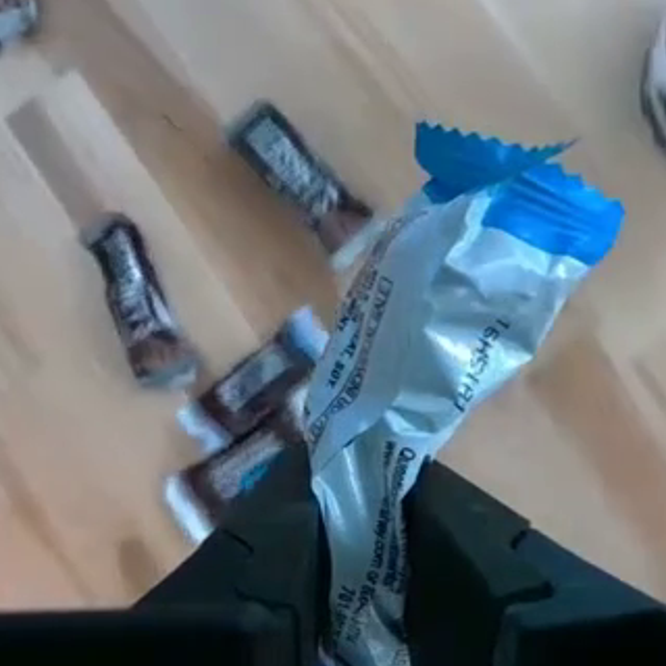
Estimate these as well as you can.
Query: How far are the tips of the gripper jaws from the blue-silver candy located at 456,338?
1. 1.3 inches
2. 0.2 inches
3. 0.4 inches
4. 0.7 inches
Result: 1.
